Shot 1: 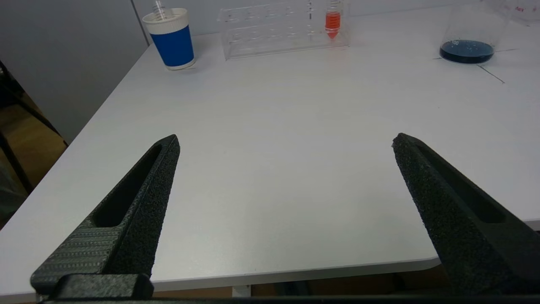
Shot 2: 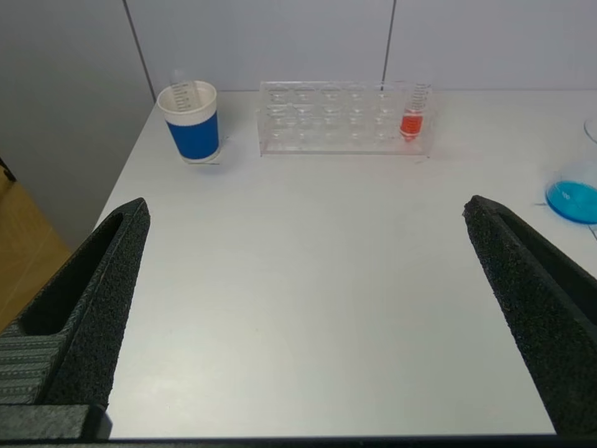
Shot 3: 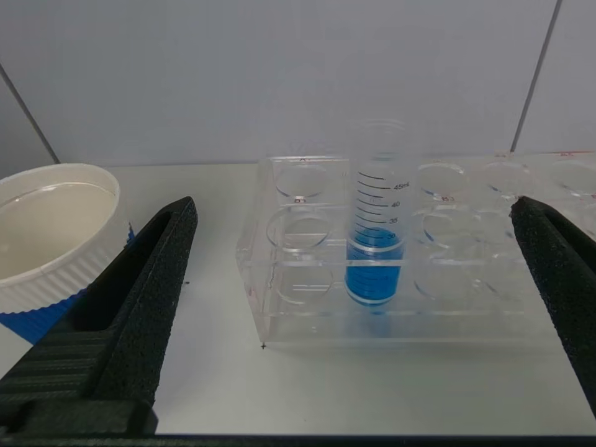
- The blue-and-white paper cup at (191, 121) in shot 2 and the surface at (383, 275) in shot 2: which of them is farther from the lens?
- The blue-and-white paper cup at (191, 121) in shot 2.
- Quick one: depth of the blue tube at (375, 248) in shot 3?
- 18.3 cm from the camera.
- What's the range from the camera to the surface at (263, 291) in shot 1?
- It's 22.3 cm away.
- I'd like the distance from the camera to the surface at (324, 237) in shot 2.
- About 47.9 cm from the camera.
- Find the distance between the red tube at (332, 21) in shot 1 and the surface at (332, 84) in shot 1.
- My estimate is 16.1 cm.
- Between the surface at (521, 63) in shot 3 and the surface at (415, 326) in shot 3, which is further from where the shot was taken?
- The more distant is the surface at (521, 63) in shot 3.
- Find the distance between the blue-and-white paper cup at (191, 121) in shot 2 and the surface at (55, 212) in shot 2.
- Straight line: 78.5 cm.
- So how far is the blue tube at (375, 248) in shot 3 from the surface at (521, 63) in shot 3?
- approx 20.7 cm
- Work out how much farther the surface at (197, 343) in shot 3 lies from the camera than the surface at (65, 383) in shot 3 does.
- 18.2 cm farther.
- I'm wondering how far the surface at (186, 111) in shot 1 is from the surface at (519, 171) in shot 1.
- 39.5 cm
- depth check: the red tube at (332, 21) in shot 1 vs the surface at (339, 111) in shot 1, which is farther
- The red tube at (332, 21) in shot 1.
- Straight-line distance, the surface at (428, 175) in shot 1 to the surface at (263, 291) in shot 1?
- Looks like 17.8 cm.
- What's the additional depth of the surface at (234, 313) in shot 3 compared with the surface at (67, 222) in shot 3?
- Around 4.4 cm, I think.
